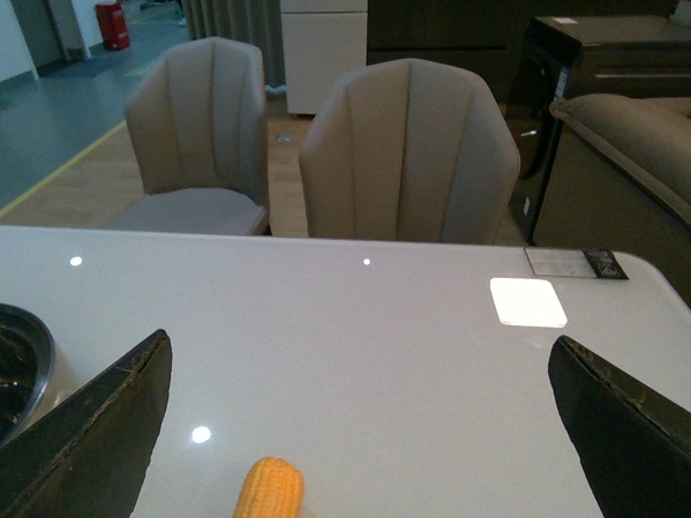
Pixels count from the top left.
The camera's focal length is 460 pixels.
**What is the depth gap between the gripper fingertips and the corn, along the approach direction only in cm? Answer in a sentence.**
The along-axis distance from the fingertips to the corn works out to 14.6 centimetres.

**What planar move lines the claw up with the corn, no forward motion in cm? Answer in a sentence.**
To point right at the corn, I need to shift 5.0 centimetres left and 29.4 centimetres down.

